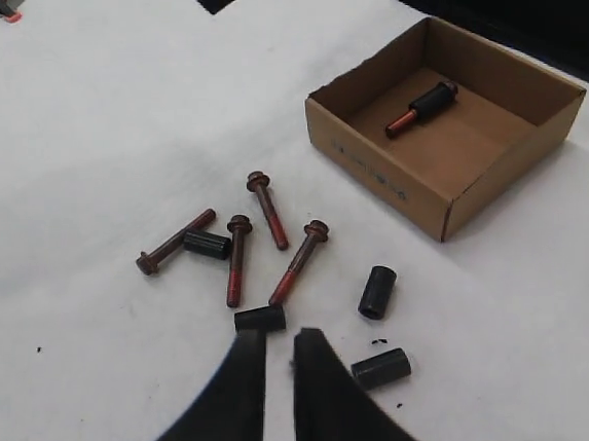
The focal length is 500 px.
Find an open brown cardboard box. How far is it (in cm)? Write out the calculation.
Location: (377, 170)
Opposite edges: (375, 195), (495, 44)
Size in pixels = √((495 − 375)² + (195 − 44)²) = 193 px
True size ≈ 16.1 cm
Distance from the camera = focal length × true size ÷ size in pixels = 500 × 16.1 ÷ 193 = 41.7 cm
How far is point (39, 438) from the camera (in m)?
0.332
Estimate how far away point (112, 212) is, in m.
0.432
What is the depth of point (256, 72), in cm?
51.1
